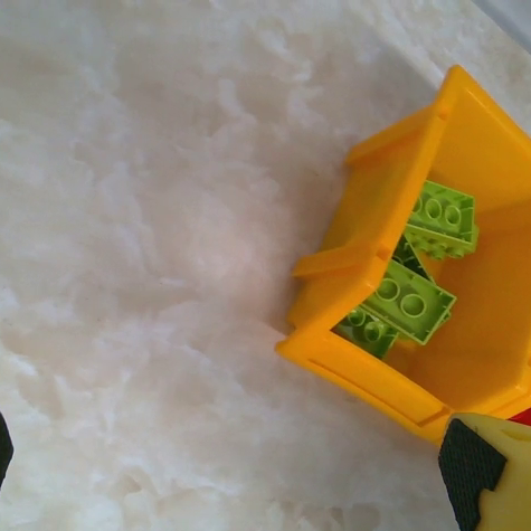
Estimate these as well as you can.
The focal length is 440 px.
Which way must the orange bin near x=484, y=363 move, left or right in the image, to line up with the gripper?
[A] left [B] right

A

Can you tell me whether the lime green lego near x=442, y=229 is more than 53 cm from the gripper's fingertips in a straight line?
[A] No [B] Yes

A

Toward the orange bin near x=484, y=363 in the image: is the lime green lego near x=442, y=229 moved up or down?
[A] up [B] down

B

